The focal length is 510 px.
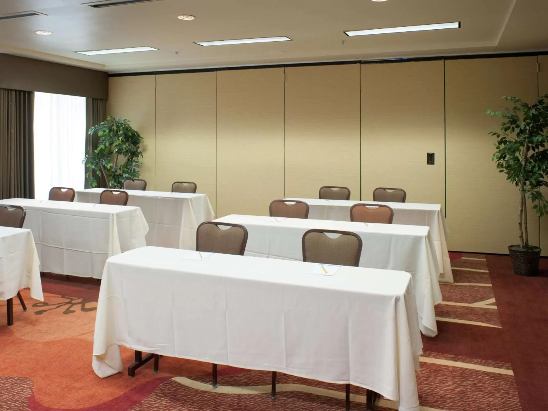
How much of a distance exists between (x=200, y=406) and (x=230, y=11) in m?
3.89

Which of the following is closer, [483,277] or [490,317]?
[490,317]

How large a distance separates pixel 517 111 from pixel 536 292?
2966mm

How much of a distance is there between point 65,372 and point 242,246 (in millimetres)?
1474

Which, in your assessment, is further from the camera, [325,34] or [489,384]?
[325,34]

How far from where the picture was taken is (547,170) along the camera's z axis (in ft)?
20.0

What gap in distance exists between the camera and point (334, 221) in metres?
5.13

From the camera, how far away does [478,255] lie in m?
7.42

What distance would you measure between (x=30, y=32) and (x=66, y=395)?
4.99 metres

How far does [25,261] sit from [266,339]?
101 inches

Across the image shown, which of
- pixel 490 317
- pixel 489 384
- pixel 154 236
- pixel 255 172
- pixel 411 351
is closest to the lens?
pixel 411 351

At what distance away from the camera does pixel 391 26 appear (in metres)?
5.99

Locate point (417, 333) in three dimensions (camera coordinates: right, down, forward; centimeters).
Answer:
(74, 66, 264)

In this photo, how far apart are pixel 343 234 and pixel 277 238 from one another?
1136 millimetres

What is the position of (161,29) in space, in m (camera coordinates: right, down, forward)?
(-1.34, -2.10, 6.09)

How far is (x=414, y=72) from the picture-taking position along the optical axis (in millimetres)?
7691

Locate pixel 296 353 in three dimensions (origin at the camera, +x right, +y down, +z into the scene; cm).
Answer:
(12, 79, 274)

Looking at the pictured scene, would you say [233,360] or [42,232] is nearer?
[233,360]

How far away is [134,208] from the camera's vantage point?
18.6 feet

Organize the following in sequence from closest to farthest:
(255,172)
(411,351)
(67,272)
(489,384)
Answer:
(411,351) < (489,384) < (67,272) < (255,172)

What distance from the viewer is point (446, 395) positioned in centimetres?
312

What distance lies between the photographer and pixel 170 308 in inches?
119

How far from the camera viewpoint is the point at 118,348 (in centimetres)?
331
